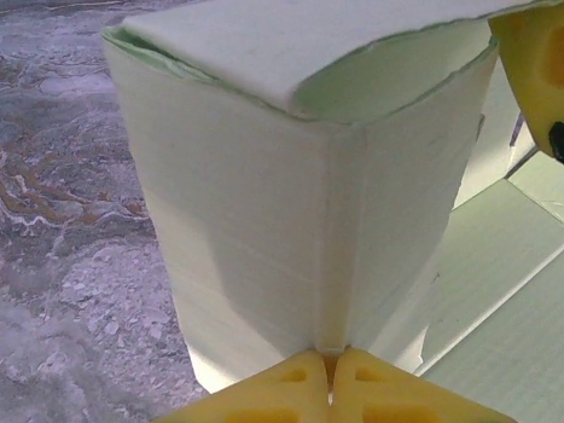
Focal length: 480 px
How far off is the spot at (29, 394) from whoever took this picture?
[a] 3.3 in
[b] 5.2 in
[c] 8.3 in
b
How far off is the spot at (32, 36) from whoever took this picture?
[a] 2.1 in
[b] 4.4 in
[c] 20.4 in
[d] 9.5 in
d
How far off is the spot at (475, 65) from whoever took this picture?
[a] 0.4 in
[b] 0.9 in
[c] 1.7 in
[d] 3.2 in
d
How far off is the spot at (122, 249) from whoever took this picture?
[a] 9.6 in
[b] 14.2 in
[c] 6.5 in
c
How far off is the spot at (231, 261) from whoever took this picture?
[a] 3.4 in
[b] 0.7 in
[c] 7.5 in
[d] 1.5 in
a
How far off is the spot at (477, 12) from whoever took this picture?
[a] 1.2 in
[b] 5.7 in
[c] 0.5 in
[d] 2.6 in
d
